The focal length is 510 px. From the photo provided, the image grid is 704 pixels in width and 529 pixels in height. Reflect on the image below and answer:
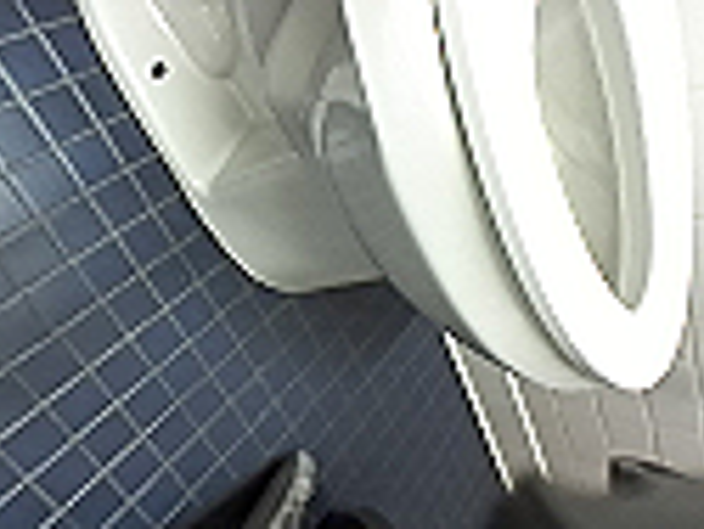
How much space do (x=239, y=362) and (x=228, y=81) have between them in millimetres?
355

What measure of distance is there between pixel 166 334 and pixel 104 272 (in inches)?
3.96

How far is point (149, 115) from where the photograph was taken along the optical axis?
562 millimetres

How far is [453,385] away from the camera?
101.2 centimetres

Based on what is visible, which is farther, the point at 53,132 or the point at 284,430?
the point at 284,430

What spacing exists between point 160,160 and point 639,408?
78.6 centimetres

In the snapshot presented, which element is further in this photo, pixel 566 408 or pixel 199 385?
pixel 566 408

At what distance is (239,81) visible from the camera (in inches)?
24.30

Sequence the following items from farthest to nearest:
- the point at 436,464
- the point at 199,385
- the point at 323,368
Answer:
the point at 436,464
the point at 323,368
the point at 199,385

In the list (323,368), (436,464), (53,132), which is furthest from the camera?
(436,464)

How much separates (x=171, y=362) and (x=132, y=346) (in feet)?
0.17

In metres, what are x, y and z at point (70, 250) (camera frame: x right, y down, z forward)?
(-0.293, -0.014, 0.529)

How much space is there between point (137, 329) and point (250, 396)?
0.18 meters

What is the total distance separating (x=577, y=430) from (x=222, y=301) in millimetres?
676

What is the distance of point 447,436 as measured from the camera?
39.30 inches

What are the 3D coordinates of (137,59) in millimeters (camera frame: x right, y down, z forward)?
(-230, -221, 552)

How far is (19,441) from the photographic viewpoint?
496 mm

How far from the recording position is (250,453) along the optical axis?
67.8cm

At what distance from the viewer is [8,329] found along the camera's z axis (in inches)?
19.37

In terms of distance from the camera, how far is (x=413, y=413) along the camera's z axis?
0.92 meters

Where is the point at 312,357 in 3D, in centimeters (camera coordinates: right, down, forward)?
(-5.9, 13.9, 75.2)

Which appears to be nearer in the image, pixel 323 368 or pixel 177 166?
pixel 177 166

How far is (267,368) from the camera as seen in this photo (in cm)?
69.7
